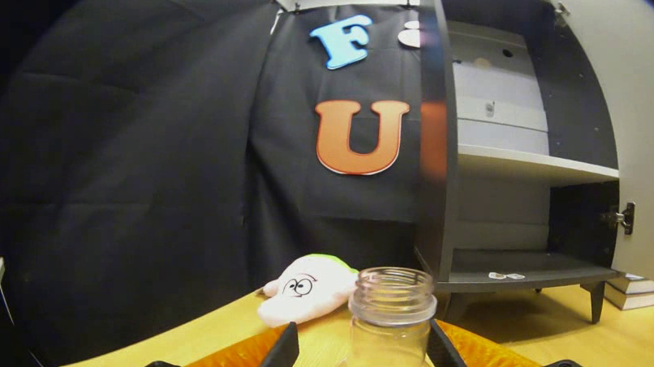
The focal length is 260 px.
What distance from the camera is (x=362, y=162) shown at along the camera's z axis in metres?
0.80

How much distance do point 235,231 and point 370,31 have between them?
105.1 cm

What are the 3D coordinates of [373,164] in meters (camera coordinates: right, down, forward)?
(0.142, -0.067, 0.788)

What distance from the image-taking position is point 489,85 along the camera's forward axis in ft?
1.77

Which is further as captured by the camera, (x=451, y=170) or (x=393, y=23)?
(x=393, y=23)

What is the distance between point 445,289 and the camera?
0.897 feet

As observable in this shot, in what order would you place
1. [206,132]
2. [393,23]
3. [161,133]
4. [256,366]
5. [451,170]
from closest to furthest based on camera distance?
[256,366] → [451,170] → [161,133] → [206,132] → [393,23]

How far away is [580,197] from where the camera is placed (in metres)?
0.36

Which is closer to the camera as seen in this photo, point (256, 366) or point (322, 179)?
point (256, 366)

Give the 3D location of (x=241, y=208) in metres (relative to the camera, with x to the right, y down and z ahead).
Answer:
(-0.296, 0.090, 0.855)

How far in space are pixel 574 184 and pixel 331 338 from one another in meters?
0.61

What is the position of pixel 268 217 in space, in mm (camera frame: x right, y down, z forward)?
(-198, 126, 856)

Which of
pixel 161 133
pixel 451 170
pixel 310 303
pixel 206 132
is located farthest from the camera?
pixel 206 132

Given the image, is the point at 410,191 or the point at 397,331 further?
the point at 410,191

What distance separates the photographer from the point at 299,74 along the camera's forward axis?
36.98 inches

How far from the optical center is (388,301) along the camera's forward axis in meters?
0.10

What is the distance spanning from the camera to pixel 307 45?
3.213ft

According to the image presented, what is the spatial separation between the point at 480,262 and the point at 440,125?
279 millimetres

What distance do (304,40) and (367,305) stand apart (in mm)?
1198

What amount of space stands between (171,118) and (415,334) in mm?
809

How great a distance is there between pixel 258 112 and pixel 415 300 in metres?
0.95

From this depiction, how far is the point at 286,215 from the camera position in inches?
33.00

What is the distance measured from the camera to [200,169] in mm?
731
